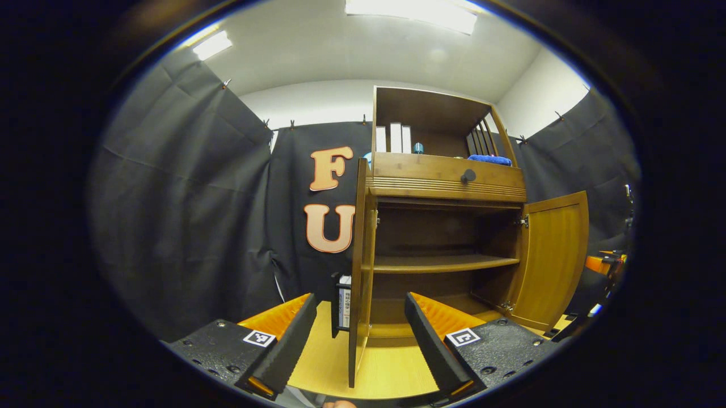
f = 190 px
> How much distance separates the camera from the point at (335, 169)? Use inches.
about 14.0 inches
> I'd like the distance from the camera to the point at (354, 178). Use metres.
about 0.354 metres
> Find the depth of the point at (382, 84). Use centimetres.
about 46.7 centimetres
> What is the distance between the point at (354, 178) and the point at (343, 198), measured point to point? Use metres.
about 0.051 metres
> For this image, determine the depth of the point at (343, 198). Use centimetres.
about 35.3 centimetres
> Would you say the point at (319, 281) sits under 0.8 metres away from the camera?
yes
